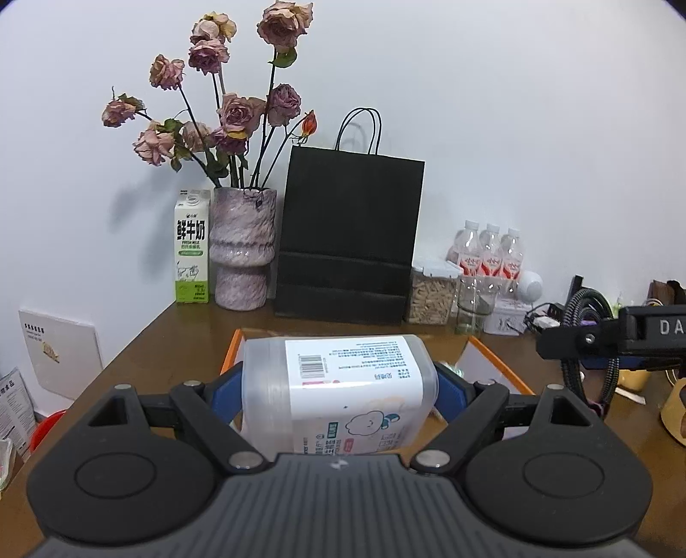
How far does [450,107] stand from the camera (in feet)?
2.05

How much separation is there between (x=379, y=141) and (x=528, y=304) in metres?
0.54

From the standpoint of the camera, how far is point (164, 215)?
26.37 inches

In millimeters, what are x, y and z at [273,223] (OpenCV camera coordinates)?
(-133, -127, 619)

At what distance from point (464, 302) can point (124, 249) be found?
0.83 meters

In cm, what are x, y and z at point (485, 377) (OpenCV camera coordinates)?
(19.6, 12.1, 39.1)

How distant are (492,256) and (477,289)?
0.11 metres

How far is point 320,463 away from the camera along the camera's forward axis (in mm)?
58

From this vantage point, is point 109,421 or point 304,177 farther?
point 304,177

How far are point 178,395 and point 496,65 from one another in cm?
89.0

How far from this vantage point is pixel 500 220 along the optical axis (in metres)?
0.71

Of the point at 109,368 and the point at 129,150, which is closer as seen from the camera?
the point at 109,368

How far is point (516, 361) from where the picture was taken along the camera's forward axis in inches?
20.91

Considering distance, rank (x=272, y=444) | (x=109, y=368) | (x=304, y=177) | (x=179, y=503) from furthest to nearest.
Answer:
(x=304, y=177) > (x=109, y=368) > (x=272, y=444) > (x=179, y=503)

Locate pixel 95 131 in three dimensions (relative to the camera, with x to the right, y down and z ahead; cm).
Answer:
(-64.6, -41.1, 58.3)

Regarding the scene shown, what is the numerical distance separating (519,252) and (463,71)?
465mm

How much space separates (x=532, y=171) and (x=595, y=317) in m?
0.67

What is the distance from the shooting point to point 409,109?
627 millimetres

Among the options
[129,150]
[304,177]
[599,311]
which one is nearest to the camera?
[599,311]

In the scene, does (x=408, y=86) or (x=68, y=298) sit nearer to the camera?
(x=408, y=86)

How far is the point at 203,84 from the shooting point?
0.58 m

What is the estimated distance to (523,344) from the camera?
23.59 inches

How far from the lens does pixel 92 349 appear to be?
2.489 feet
